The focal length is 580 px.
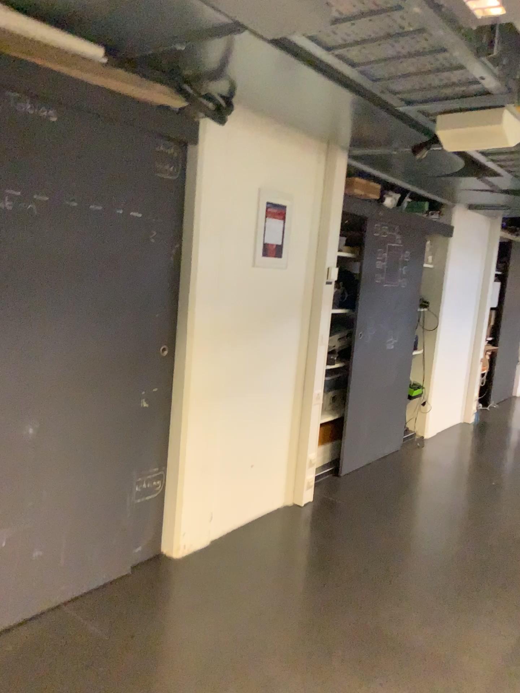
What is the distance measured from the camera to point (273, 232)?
3.18 m

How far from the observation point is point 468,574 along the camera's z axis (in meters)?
2.98

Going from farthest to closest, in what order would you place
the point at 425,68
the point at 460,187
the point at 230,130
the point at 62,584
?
the point at 460,187, the point at 230,130, the point at 62,584, the point at 425,68

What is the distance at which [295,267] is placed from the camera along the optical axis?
11.1ft

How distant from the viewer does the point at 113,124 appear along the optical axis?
231 cm

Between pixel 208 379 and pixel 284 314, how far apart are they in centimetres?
71

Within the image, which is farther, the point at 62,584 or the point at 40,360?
the point at 62,584

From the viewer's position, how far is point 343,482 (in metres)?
4.18

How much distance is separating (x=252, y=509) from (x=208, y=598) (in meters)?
0.87

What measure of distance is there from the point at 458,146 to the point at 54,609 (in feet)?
8.23

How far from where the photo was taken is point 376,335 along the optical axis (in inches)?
174

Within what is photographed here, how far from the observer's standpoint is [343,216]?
4.04m

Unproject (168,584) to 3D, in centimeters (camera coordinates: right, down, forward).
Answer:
(-43, 111, 266)

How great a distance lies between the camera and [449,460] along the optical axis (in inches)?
196

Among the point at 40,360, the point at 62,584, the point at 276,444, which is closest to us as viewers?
the point at 40,360

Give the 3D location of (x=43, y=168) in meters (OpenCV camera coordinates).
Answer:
(-0.79, -0.64, 2.10)

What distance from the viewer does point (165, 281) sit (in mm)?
2670

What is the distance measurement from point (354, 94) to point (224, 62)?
49cm

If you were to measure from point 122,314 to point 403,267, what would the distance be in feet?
8.61

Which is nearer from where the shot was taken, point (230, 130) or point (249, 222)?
point (230, 130)

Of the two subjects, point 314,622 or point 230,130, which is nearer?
point 314,622

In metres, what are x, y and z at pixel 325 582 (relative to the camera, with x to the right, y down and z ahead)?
(0.31, 1.16, 2.81)

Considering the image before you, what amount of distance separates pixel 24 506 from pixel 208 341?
3.68 feet
